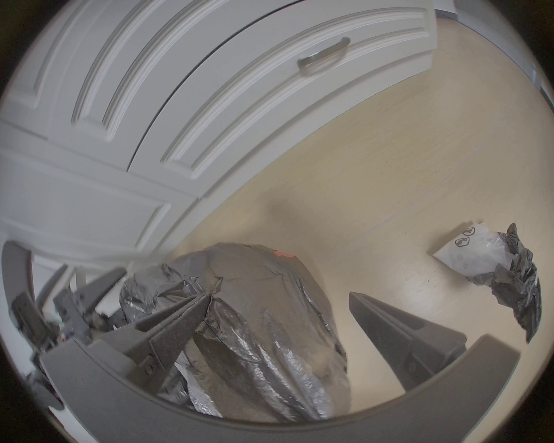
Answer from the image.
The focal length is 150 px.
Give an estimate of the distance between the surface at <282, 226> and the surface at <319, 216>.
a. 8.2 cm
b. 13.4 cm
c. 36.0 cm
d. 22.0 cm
a
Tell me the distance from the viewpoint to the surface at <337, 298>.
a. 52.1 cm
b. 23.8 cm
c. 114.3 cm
b
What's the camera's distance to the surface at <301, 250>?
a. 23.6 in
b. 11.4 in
b
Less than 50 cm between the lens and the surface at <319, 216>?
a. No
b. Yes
b
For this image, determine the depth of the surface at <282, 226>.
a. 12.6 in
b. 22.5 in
a
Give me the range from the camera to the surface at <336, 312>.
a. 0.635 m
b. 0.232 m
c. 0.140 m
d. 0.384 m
b
